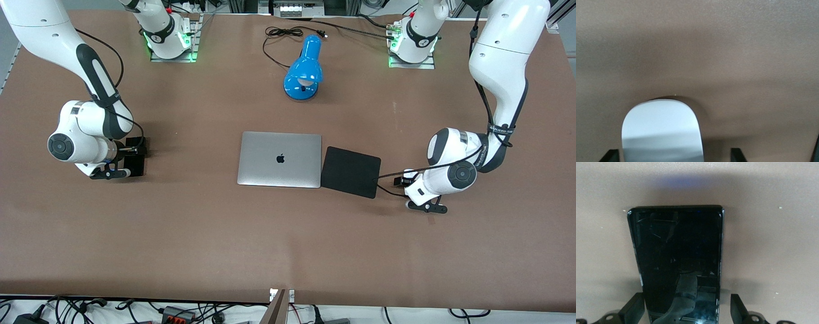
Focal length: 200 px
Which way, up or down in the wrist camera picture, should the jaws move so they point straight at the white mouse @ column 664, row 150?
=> up
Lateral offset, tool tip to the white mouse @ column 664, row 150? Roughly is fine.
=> 7 mm to the left
